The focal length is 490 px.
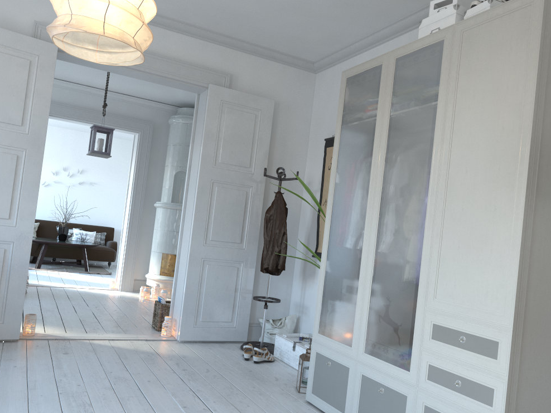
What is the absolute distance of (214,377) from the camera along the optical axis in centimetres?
348

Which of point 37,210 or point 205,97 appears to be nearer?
point 205,97

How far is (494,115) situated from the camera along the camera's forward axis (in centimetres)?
217

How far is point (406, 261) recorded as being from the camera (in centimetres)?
457

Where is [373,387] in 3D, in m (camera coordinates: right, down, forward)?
(0.53, 0.97, 2.62)

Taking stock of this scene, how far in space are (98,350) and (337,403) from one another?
1986 millimetres

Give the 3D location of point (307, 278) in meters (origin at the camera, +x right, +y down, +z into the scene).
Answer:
(0.30, 0.70, 4.76)

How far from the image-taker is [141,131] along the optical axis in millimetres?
7251

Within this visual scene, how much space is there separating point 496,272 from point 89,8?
71.3 inches

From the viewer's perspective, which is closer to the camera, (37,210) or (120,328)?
(120,328)

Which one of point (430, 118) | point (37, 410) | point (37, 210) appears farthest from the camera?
point (37, 210)

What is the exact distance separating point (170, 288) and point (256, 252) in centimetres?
259

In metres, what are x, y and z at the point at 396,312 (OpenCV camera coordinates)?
(1.15, 1.01, 4.67)

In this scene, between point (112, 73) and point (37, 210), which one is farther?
point (37, 210)

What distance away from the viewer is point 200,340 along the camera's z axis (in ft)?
14.6

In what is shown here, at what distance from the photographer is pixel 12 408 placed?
2.53 meters

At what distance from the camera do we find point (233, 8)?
13.1 ft

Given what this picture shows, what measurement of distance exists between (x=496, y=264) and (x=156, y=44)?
11.3 feet

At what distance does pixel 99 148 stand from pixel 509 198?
14.8 ft

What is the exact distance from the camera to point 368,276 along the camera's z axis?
2779 mm

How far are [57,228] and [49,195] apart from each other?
0.82 m

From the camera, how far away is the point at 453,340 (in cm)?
220

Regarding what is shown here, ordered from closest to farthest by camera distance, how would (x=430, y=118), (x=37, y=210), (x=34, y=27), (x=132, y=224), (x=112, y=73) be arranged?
1. (x=34, y=27)
2. (x=430, y=118)
3. (x=112, y=73)
4. (x=132, y=224)
5. (x=37, y=210)
